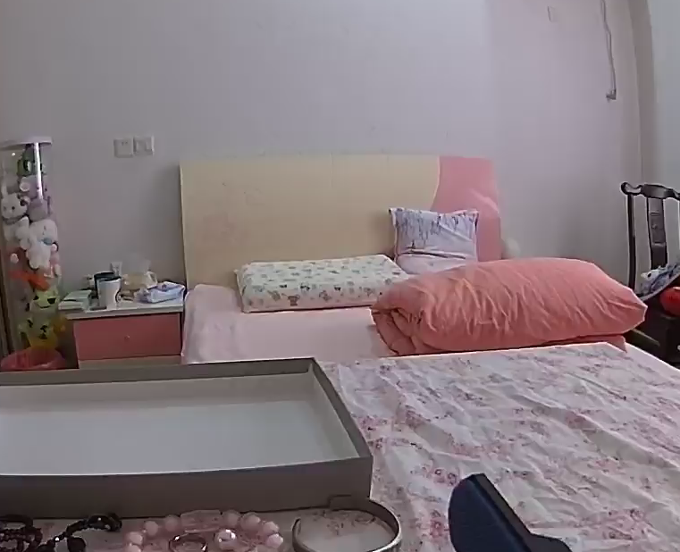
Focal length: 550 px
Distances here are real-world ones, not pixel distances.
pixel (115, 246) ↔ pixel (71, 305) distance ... 38 centimeters
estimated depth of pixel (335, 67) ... 242 centimeters
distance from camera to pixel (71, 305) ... 203 centimeters
